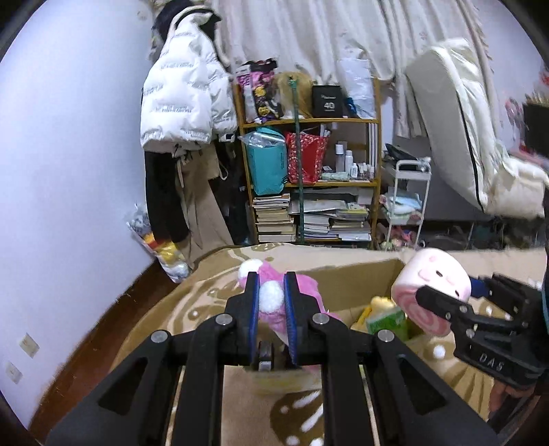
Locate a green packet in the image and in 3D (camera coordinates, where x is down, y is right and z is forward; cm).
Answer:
(386,319), at (12.2, 14.6, 22.1)

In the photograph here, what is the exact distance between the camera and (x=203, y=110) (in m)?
0.688

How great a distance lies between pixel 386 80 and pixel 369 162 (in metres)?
0.523

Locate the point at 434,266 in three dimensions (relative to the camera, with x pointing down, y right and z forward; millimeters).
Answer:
(37, 140, 139)

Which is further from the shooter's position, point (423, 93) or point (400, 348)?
point (423, 93)

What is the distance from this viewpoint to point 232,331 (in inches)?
3.01

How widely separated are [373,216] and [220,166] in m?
0.894

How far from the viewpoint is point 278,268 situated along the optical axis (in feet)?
1.638

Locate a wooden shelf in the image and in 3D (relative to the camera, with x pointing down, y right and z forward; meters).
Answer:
(309, 184), at (-0.201, 0.189, 1.041)

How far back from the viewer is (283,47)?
2.919ft

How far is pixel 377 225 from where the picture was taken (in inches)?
46.90

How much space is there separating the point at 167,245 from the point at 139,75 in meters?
1.054

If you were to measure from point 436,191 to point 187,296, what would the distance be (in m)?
1.565

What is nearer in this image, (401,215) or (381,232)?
(401,215)

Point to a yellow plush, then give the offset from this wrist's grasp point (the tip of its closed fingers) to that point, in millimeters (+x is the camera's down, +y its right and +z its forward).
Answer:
(377, 304), offset (89, 164, 149)

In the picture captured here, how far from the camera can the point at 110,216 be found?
842mm

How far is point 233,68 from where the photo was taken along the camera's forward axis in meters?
0.964

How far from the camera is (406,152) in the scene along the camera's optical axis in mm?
792

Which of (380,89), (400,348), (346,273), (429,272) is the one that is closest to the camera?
(400,348)

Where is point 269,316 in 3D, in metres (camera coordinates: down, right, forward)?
(0.054, -0.001, 0.116)
